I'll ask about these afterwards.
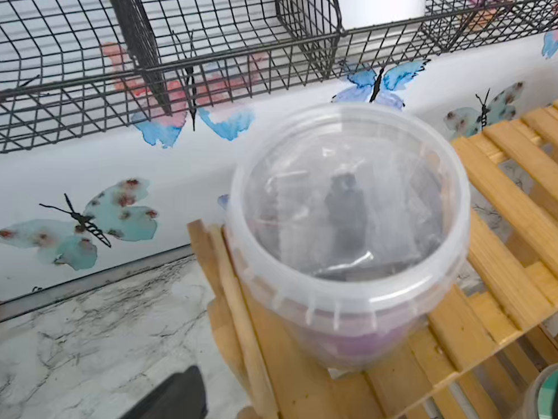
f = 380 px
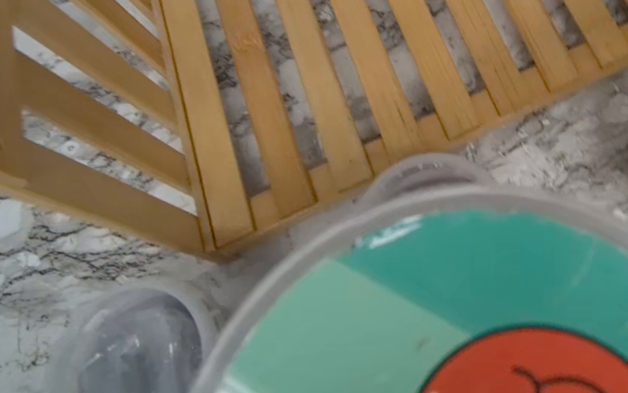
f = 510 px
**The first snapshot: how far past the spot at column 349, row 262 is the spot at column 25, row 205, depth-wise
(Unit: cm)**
37.0cm

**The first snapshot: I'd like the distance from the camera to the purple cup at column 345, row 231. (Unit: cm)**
9.7cm

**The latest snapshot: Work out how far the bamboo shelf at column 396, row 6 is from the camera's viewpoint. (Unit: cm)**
29.4cm

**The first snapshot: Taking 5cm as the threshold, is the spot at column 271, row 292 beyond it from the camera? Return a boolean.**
True

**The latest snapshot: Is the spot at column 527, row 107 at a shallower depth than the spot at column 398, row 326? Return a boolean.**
False

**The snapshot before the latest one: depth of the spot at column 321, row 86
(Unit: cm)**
44.8cm

